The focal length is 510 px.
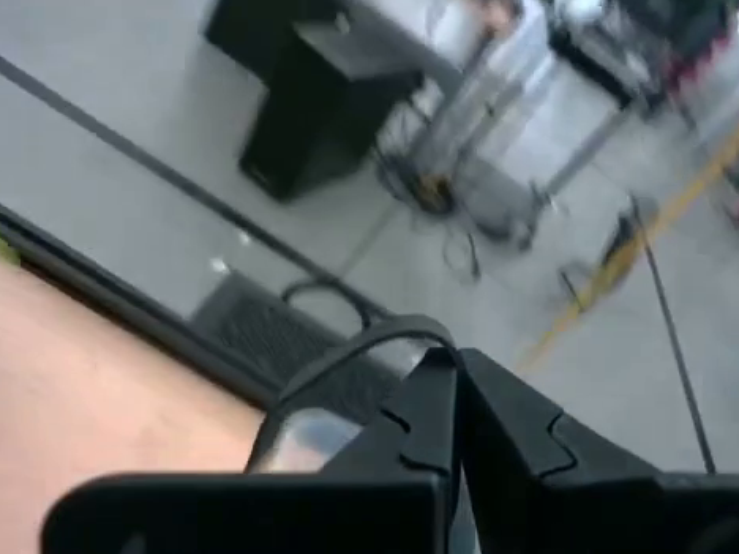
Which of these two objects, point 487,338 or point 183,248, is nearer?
point 183,248

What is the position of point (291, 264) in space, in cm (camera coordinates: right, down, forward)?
(-25.7, -4.2, 172.4)

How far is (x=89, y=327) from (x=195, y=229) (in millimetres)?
1339

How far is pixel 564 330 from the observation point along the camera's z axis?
2312mm

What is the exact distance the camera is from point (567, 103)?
3.29 meters

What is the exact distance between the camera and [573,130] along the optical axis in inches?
130.85

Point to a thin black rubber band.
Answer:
(360, 344)

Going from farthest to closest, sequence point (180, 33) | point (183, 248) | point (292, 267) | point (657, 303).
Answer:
point (657, 303) > point (180, 33) > point (292, 267) > point (183, 248)

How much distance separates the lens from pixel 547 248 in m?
2.79

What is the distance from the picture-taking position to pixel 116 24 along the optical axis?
2.14m

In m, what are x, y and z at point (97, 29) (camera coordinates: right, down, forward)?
(-1.057, -0.965, 2.050)

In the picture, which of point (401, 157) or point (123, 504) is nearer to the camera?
point (123, 504)

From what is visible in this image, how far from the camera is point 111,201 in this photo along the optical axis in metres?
1.53

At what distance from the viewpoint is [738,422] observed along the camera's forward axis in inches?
101.22

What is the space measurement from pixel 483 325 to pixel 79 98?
5.392ft

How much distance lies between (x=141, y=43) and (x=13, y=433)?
2.25 metres

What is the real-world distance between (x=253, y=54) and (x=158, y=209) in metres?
1.09

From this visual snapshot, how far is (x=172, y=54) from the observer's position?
2.20 metres
